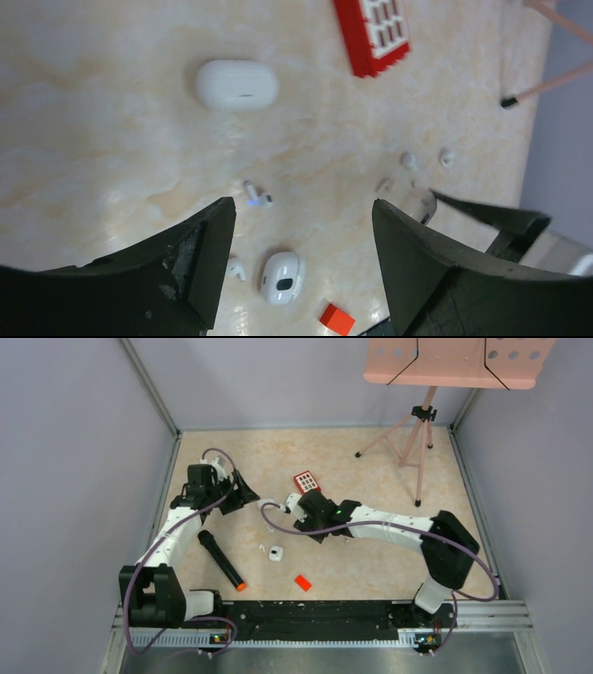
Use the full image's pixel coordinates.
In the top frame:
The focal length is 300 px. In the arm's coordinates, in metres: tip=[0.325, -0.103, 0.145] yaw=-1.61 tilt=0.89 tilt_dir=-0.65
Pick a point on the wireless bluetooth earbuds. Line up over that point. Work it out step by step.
Wireless bluetooth earbuds: pixel (257, 194)
Spot straight below the gripper: (211, 167)
Offset right in the image ≈ 0.043 m
Offset up in the image ≈ -0.031 m
Image right, in the arm's axes = (cos(yaw), sin(yaw)) = (cos(-1.61), sin(-1.61)) = (-0.039, -0.999)
Image up, in the arm's axes = (-sin(yaw), cos(yaw)) = (0.999, -0.039)
Move = offset right × image right + offset up × image up = 0.043 × (-0.039, -0.999) + (-0.031) × (0.999, -0.039) = (-0.033, -0.042) m
New position = tip + move = (0.325, -0.103) + (-0.033, -0.042) = (0.292, -0.145) m
Length of the move = √((-0.033)² + (-0.042)²) = 0.053 m
Lined up already (within 0.02 m)? 0.053 ≥ 0.02, so no
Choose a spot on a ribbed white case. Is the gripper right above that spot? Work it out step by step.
Ribbed white case: pixel (236, 85)
Spot straight below the gripper: (211, 167)
Offset right in the image ≈ 0.014 m
Offset up in the image ≈ 0.066 m
Image right, in the arm's axes = (cos(yaw), sin(yaw)) = (cos(-1.61), sin(-1.61)) = (-0.039, -0.999)
Image up, in the arm's axes = (-sin(yaw), cos(yaw)) = (0.999, -0.039)
Move = offset right × image right + offset up × image up = 0.014 × (-0.039, -0.999) + 0.066 × (0.999, -0.039) = (0.065, -0.017) m
New position = tip + move = (0.325, -0.103) + (0.065, -0.017) = (0.390, -0.120) m
Length of the move = √(0.065² + (-0.017)²) = 0.067 m
Lined up (within 0.02 m)? 0.067 ≥ 0.02, so no
